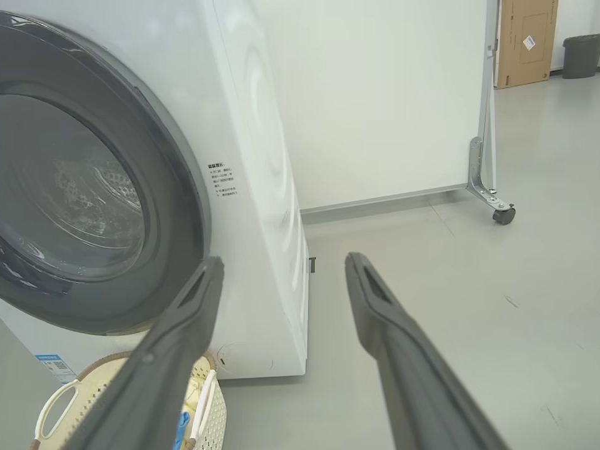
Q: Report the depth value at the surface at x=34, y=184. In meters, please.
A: approx. 0.473 meters
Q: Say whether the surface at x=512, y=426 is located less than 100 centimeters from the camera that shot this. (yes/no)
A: yes
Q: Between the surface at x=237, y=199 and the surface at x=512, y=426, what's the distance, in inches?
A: approx. 21.6 inches
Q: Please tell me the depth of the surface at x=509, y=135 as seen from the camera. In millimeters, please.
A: approx. 1591 millimeters
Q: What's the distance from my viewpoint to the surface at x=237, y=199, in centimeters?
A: approx. 41.4 centimeters
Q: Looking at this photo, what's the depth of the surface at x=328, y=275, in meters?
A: approx. 0.897 meters
